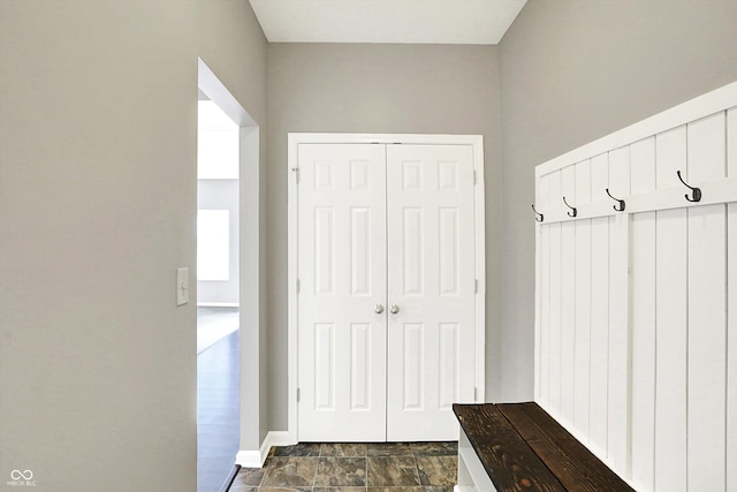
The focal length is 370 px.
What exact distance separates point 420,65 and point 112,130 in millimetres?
2080

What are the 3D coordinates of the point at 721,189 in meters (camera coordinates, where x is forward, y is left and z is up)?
(0.90, -0.86, 0.14)

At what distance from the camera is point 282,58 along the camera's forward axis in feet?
8.13

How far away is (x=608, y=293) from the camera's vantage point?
1324 millimetres

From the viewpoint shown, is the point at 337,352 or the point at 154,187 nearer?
the point at 154,187

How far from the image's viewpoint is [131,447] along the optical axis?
1.01 m

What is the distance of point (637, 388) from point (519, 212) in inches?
47.6

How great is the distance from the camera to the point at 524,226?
2.14m

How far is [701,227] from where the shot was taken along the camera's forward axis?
96cm

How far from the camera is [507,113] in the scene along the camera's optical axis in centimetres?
238

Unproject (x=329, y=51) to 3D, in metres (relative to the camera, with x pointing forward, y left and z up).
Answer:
(2.48, 0.26, 1.31)

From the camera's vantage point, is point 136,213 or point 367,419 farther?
point 367,419

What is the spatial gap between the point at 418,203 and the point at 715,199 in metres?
1.66

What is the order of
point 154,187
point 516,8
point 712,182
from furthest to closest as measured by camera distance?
point 516,8, point 154,187, point 712,182

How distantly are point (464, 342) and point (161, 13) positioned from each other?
7.61 ft

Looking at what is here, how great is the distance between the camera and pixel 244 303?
225 cm

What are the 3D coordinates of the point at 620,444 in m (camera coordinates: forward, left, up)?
(1.24, -0.85, -0.67)

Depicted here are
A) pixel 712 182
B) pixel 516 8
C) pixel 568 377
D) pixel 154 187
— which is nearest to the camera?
pixel 712 182

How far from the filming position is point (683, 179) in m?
1.02

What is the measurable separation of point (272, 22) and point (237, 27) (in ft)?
1.55

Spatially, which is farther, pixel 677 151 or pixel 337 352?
pixel 337 352

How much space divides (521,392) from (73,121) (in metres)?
2.37

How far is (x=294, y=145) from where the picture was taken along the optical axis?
246 centimetres
